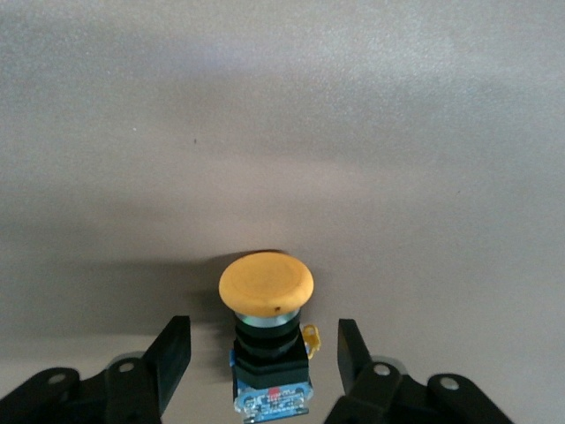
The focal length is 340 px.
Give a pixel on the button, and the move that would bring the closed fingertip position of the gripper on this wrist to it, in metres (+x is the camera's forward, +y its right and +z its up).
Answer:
(265,288), offset (-0.031, 0.003, 0.034)

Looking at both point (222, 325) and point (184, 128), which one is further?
point (222, 325)

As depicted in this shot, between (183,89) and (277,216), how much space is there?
0.208 ft

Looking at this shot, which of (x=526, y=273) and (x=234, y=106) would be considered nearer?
(x=234, y=106)

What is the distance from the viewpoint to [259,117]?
0.133 m

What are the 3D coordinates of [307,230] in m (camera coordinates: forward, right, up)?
(0.157, 0.010, -0.007)

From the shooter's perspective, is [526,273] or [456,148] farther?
[526,273]

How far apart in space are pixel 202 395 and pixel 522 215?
0.194 metres

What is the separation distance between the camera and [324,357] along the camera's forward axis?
0.621ft

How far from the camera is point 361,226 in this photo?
0.161m

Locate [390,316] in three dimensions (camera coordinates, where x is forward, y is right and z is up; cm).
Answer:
(18.6, 5.7, -5.5)

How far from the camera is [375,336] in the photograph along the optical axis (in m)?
0.189

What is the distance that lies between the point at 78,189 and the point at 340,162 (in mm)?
106

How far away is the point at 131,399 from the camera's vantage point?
8.8 centimetres

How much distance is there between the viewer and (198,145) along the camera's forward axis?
13.4cm

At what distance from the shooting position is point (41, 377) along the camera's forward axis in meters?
0.102

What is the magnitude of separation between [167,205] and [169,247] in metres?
0.020

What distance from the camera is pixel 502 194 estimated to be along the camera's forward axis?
0.167 m
